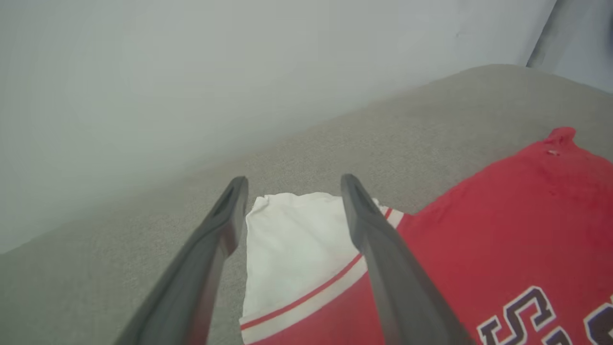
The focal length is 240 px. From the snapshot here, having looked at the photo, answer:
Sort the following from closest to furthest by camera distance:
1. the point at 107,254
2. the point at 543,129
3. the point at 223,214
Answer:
the point at 223,214
the point at 107,254
the point at 543,129

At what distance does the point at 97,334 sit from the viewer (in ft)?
0.634

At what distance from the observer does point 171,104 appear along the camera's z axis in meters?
0.433

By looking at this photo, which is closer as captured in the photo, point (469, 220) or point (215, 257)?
point (215, 257)

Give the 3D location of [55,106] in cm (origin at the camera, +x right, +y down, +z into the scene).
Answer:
(-40.6, -9.2, 36.0)

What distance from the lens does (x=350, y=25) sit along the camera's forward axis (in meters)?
0.498

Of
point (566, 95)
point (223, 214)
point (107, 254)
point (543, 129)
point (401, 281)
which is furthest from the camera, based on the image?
point (566, 95)

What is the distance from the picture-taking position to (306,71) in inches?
20.10

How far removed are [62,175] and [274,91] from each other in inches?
17.25

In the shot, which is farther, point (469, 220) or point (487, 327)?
point (469, 220)

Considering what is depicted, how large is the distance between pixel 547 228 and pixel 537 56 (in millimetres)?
1086

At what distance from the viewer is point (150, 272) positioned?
231 millimetres

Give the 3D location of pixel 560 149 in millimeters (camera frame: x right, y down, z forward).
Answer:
(288, -15, 253)

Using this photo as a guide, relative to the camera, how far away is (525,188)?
0.243m

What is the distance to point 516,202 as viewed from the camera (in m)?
0.232

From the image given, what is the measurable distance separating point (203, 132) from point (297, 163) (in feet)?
0.872

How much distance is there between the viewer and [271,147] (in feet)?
1.227

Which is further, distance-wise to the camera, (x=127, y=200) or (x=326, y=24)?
(x=326, y=24)

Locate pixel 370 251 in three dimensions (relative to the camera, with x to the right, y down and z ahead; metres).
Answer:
(0.020, 0.027, 0.072)

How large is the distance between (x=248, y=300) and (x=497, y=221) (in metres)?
0.243

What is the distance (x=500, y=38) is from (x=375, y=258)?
100.2 cm

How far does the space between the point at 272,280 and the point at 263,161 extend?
18.0cm

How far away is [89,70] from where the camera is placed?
354 millimetres
